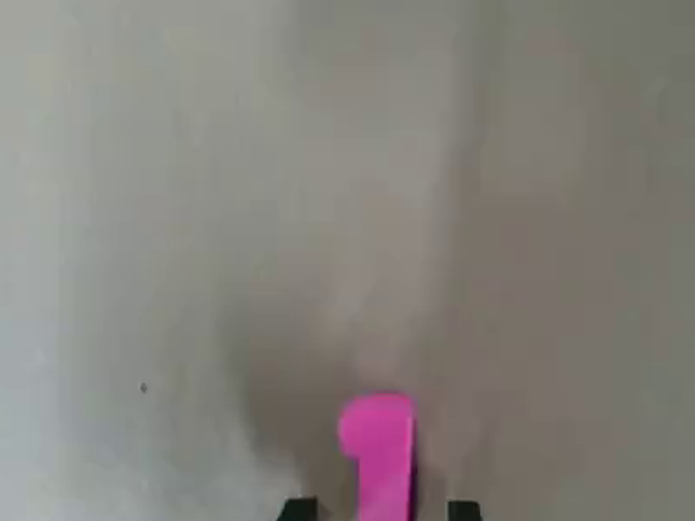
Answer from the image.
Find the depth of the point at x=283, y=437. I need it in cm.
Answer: 16.0
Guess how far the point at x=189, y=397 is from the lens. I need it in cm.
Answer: 16.1
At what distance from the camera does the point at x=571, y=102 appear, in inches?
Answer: 5.6
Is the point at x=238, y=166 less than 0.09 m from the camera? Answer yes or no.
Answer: no
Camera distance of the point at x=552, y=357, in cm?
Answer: 14.9
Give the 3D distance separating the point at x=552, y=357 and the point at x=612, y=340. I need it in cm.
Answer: 1.4
